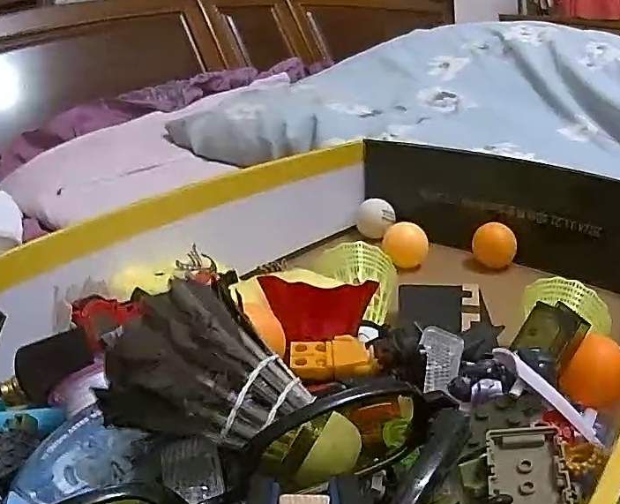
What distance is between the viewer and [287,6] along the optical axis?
1245 millimetres

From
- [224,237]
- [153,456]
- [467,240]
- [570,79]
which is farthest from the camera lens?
[570,79]

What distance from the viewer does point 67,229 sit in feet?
1.075

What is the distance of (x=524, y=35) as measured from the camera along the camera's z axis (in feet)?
2.620

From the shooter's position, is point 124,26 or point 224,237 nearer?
point 224,237

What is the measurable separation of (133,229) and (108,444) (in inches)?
8.78

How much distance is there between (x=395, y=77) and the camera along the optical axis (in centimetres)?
82.1

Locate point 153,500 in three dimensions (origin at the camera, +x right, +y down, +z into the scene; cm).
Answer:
(-4.5, 6.9, 13.7)

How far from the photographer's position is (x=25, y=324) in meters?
0.304

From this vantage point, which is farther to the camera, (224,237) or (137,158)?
(137,158)

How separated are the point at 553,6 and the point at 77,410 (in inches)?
103.92

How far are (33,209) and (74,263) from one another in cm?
35.1

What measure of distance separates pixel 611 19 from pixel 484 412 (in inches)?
94.47

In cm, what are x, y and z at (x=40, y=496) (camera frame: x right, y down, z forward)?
(-8.6, 7.4, 14.2)

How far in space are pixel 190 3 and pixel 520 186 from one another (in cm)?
91.0

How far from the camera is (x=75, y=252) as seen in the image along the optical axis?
0.332 m

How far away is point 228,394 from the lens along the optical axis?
0.142m

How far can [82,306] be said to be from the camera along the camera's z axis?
277mm

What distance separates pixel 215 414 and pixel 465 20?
2214mm

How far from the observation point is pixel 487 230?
447 mm

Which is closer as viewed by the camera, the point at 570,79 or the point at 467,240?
the point at 467,240

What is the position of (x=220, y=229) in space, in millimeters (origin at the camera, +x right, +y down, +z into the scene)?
(-70, -19, 421)

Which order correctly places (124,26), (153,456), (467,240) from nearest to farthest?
1. (153,456)
2. (467,240)
3. (124,26)
